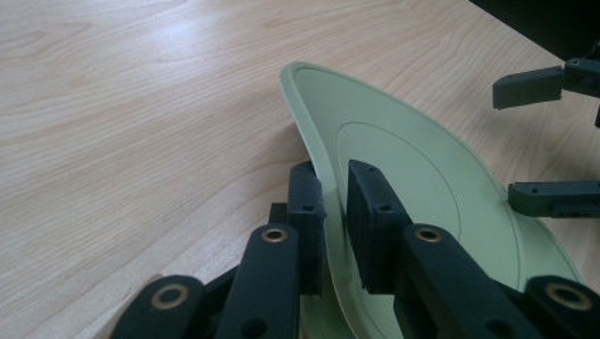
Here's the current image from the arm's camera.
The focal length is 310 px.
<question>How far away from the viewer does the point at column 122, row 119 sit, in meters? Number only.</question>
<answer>0.164</answer>
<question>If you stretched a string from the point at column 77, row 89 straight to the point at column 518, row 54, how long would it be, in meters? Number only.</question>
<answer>0.395</answer>
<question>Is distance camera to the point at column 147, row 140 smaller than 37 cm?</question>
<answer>Yes.</answer>
